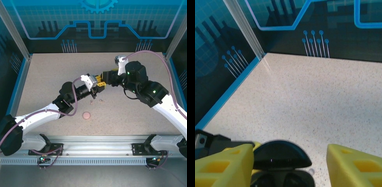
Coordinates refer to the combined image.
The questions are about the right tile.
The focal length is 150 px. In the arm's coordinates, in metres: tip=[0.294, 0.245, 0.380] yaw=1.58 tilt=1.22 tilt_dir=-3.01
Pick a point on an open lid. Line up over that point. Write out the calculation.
Open lid: at (281, 154)
Where the gripper would land: (295, 158)
Error right in the image ≈ -0.009 m
Error up in the image ≈ 0.003 m
Image right, in the arm's axes = (cos(yaw), sin(yaw)) = (cos(1.58), sin(1.58)) = (-0.009, 1.000)
Image up, in the arm's axes = (-sin(yaw), cos(yaw)) = (-1.000, -0.009)
Move = error right * image right + error up * image up = -0.009 * (-0.009, 1.000) + 0.003 * (-1.000, -0.009) = (-0.003, -0.009) m
New position = tip + move = (0.294, 0.245) + (-0.003, -0.009) = (0.291, 0.236) m
Length of the move = sqrt((-0.003)^2 + (-0.009)^2) = 0.009 m
Lined up before the move (within 0.02 m)? 0.009 < 0.02, so yes
